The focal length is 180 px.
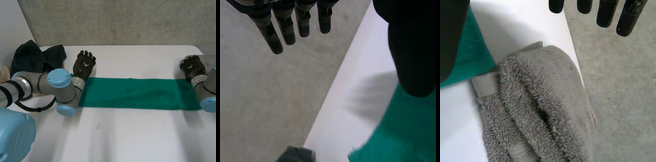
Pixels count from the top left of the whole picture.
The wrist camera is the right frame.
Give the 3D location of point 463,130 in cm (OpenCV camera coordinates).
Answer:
(-7.0, 4.1, 14.9)

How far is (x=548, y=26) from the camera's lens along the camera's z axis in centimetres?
37.5

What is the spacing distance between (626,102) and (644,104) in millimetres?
51

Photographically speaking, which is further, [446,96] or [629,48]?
[629,48]

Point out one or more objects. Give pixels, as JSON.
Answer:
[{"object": "grey folded looped-pile towel", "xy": [538, 127]}]

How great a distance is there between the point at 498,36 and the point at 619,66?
415mm

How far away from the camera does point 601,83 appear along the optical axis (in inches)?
22.14

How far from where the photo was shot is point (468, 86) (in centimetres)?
16.0

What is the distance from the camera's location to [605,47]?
520 millimetres

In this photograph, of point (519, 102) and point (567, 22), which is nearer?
point (519, 102)

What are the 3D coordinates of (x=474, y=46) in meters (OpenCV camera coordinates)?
(-0.071, -0.033, 0.170)

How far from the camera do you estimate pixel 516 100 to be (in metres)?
0.145

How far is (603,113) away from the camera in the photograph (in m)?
0.595

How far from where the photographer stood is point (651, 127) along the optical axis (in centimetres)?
55.4

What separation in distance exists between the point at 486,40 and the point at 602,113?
1.639 feet

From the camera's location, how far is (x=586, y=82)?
578 mm

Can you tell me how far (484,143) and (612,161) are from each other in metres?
0.612

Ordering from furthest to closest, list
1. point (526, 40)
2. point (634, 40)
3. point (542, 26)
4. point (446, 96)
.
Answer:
1. point (634, 40)
2. point (542, 26)
3. point (526, 40)
4. point (446, 96)
